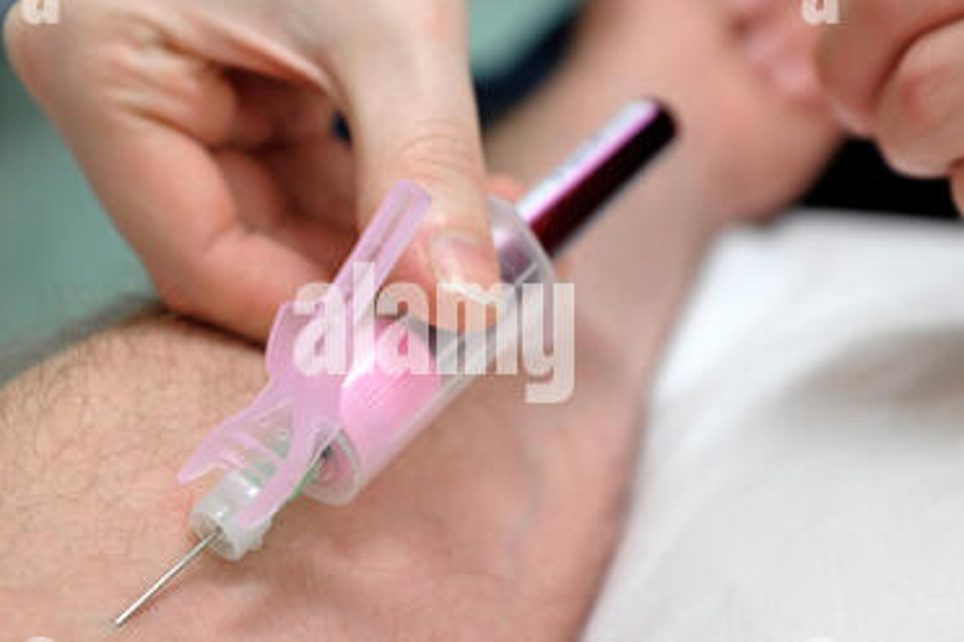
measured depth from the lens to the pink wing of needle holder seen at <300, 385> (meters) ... 0.278
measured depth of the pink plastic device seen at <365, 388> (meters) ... 0.285
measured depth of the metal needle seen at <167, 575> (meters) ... 0.281
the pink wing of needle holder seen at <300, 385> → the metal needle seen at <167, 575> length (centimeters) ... 4.1
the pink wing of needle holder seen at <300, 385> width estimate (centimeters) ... 1.7
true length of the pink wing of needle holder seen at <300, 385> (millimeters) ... 74
